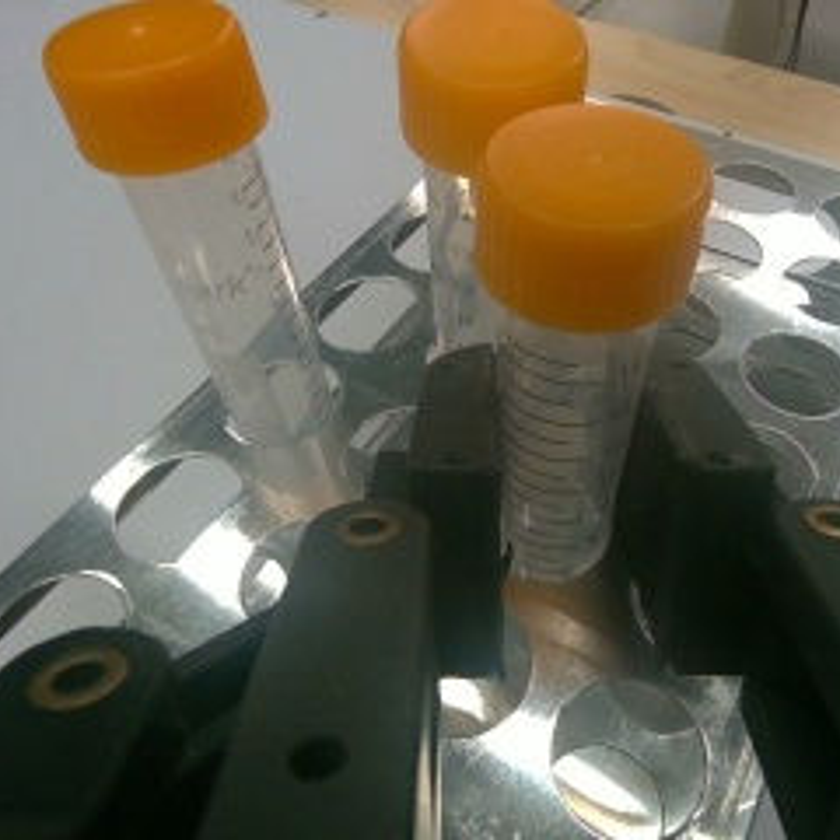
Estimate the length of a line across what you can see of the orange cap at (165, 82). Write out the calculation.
Real size ~ 2.0 cm
Endpoints: (68, 115), (250, 54)
Size in pixels = sqrt((250 - 68)**2 + (115 - 54)**2) = 192 px
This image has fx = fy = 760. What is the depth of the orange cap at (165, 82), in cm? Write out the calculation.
Distance from the camera = focal length * real size / size in pixels = 760 * 2.0 / 192 = 7.9 cm
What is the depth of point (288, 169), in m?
0.29
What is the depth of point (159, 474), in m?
0.12
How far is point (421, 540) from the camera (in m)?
0.07
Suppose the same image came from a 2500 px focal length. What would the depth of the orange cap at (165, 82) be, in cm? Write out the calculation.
Distance from the camera = focal length * real size / size in pixels = 2500 * 2.0 / 192 = 26.0 cm
